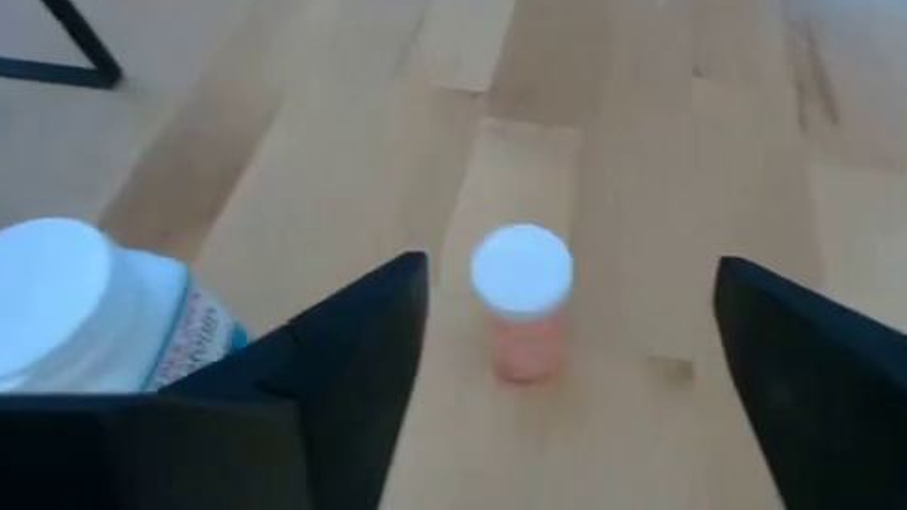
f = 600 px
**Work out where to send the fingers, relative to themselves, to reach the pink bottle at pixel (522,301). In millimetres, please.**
In gripper coordinates, the offset from the fingertips to the pink bottle at pixel (522,301) is 10 mm left, 26 mm down and 38 mm forward.

